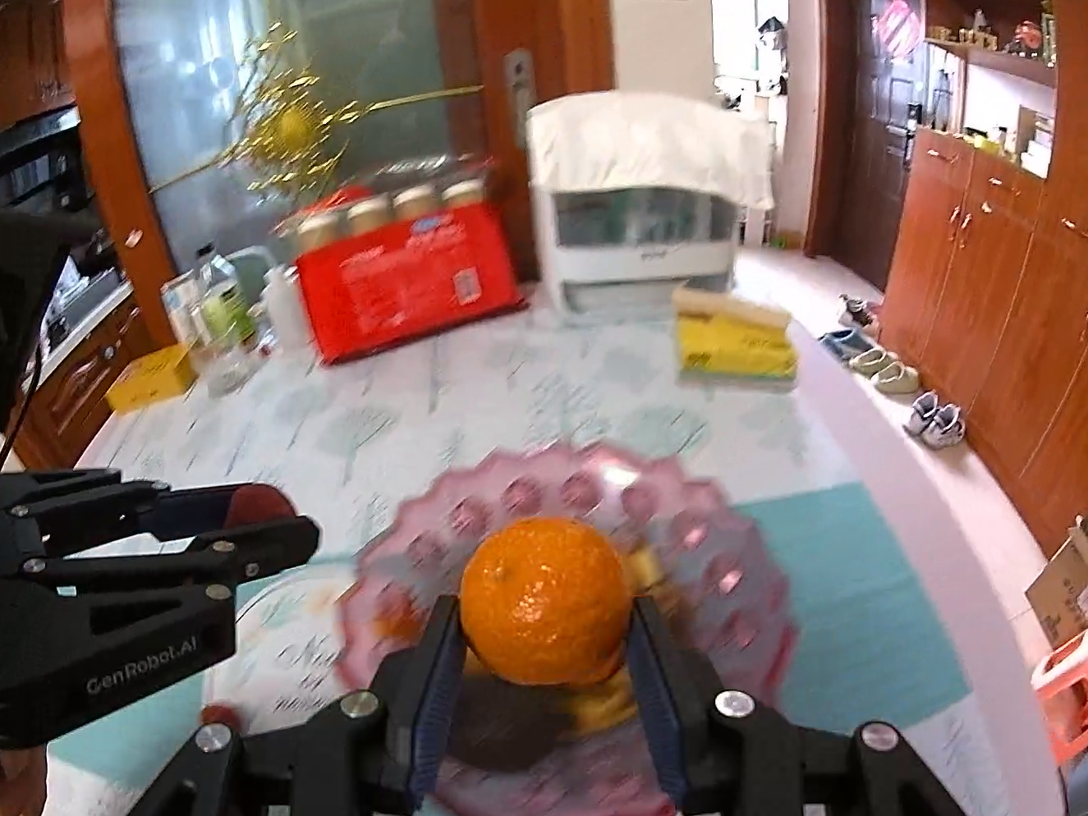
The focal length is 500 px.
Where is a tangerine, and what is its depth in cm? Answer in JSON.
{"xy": [544, 588], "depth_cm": 10.4}
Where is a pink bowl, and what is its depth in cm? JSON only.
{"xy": [594, 785], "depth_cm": 23.1}
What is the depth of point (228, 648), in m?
0.10
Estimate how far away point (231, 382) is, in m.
0.62
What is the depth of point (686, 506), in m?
0.34
